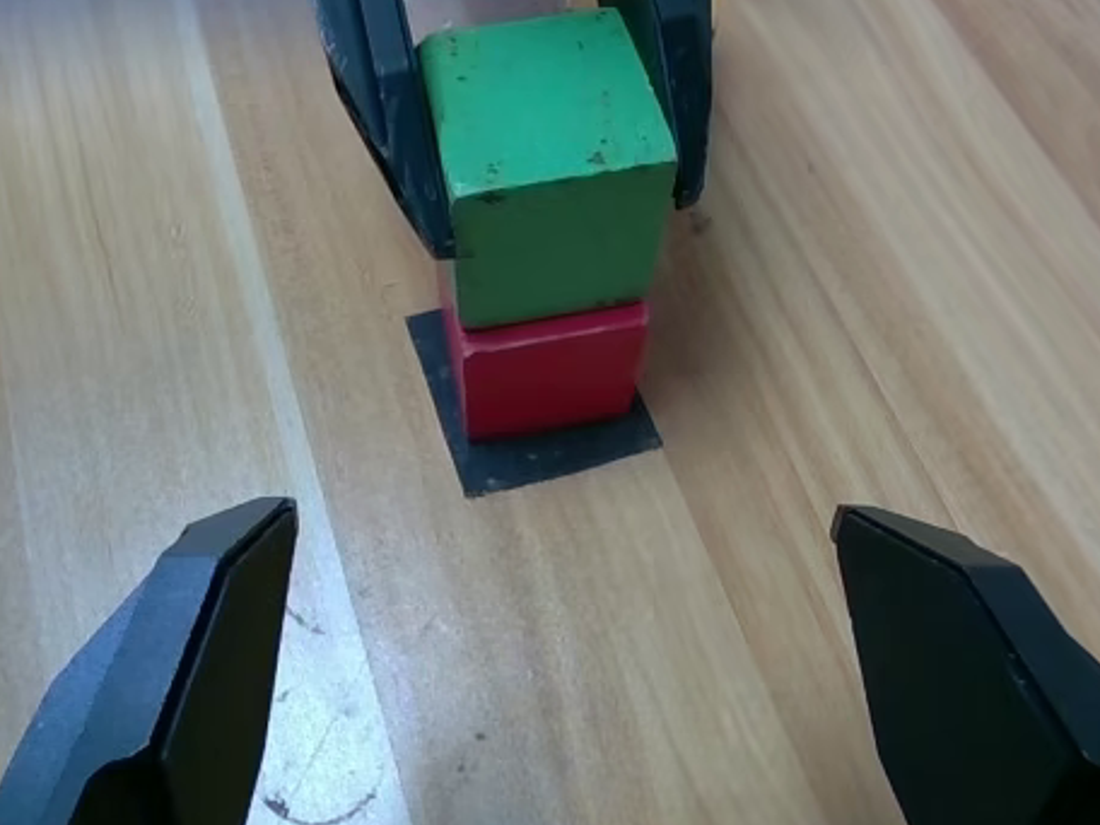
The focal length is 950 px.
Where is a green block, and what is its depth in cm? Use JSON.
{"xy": [551, 126], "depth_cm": 17.0}
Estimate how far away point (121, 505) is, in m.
0.225
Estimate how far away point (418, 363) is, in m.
0.242
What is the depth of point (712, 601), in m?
0.213
